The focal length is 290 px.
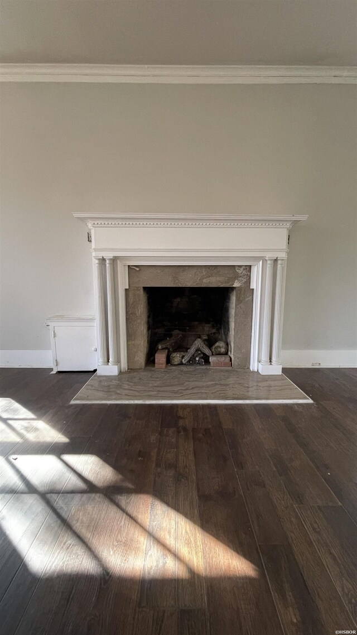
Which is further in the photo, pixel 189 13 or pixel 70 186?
pixel 70 186

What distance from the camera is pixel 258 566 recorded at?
107 centimetres

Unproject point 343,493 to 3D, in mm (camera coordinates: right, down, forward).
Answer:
(813, 865, 1416)

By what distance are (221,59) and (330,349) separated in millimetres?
3062

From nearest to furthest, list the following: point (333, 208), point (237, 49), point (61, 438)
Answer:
point (61, 438)
point (237, 49)
point (333, 208)

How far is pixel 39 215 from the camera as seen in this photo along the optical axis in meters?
2.99

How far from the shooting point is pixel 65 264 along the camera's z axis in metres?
3.07

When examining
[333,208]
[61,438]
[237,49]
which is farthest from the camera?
[333,208]

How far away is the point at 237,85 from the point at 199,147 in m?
0.67

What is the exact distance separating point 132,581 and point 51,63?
3.85m

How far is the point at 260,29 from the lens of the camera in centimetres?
230

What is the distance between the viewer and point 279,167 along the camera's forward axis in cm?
292

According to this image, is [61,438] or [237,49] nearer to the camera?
[61,438]

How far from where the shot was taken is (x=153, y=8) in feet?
7.00

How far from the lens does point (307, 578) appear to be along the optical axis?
40.4 inches

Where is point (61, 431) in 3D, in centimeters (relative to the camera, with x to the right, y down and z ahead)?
(-80, 77, 196)

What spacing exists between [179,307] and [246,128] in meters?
2.00

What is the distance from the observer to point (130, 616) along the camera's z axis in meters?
0.91

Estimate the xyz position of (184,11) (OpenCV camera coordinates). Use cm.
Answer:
(5, -229, 216)

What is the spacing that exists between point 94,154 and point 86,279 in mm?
1245

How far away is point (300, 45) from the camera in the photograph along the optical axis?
2.47 metres

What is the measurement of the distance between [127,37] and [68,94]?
2.61 feet
